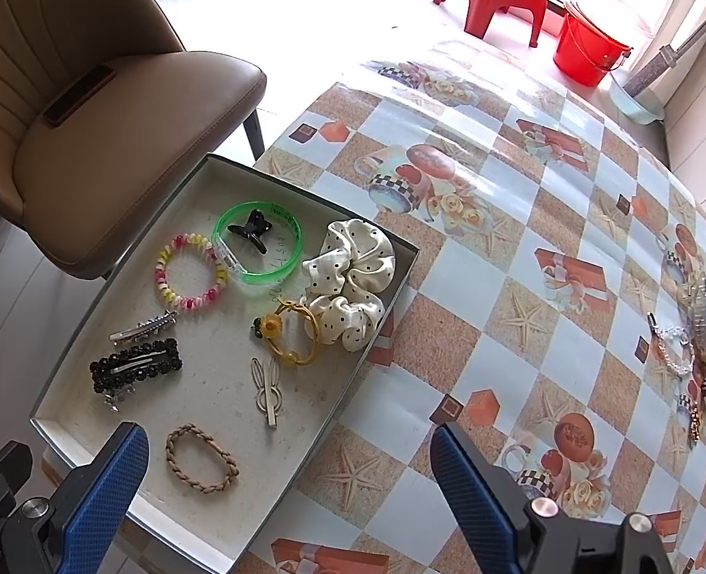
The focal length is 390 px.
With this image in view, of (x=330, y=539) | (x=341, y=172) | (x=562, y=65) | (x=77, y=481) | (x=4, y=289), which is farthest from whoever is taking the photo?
(x=562, y=65)

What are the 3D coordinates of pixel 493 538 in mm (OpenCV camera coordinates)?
(37, 58, 75)

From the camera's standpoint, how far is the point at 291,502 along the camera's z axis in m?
0.260

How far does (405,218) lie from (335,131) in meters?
0.124

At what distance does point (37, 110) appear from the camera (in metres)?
0.554

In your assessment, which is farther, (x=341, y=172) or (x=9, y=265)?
(x=9, y=265)

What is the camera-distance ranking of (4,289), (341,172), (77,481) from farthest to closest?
(4,289)
(341,172)
(77,481)

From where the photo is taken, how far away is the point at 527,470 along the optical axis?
282 mm

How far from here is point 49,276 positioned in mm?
877

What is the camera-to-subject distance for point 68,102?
1.798 feet

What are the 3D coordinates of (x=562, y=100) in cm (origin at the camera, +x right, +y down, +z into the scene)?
(30.3, -26.3, 44.0)

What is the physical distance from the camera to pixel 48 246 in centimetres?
45.3

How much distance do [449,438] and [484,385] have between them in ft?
0.713

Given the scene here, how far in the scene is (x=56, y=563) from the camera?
48 millimetres

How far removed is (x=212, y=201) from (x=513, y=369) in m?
0.312

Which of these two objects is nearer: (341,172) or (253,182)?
(253,182)

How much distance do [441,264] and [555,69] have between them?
1.662m

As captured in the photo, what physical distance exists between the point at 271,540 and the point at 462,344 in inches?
8.73

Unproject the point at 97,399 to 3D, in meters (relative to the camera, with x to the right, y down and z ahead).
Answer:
(-0.215, 0.094, 0.266)

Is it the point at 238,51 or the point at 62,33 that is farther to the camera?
the point at 238,51

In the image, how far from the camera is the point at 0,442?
27.19 inches

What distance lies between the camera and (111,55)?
0.599 m

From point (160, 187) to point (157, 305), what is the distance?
0.294m
